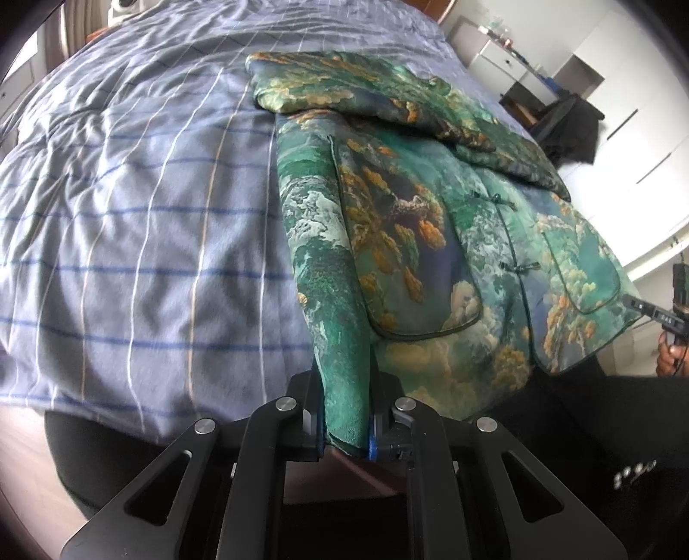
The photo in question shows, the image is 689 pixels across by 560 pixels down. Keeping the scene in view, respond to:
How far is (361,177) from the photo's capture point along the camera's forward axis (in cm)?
20.5

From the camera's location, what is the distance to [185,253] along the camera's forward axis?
16.1 cm

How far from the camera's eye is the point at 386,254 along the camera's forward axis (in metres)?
0.183

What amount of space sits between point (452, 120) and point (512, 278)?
0.236 m

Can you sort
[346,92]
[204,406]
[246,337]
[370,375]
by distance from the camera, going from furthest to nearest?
[346,92]
[246,337]
[204,406]
[370,375]

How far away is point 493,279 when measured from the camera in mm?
226

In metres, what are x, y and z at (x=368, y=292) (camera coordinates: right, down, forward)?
(0.016, 0.004, 0.166)

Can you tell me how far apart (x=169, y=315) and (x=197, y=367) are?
38 mm

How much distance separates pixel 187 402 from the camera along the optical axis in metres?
0.130

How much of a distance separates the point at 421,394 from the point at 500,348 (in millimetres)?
108

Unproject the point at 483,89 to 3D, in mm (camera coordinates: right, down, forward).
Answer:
(528, -735, 688)

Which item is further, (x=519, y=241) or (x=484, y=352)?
(x=519, y=241)

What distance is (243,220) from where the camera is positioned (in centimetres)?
18.2

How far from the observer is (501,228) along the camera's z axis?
25.6cm

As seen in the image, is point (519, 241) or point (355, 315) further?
point (519, 241)

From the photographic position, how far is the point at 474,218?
0.246 meters

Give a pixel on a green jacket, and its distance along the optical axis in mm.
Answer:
(430, 224), 217 mm

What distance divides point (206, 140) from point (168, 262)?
12.5cm

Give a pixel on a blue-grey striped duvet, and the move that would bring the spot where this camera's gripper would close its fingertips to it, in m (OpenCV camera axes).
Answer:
(128, 215), offset (-0.168, -0.090, 0.023)
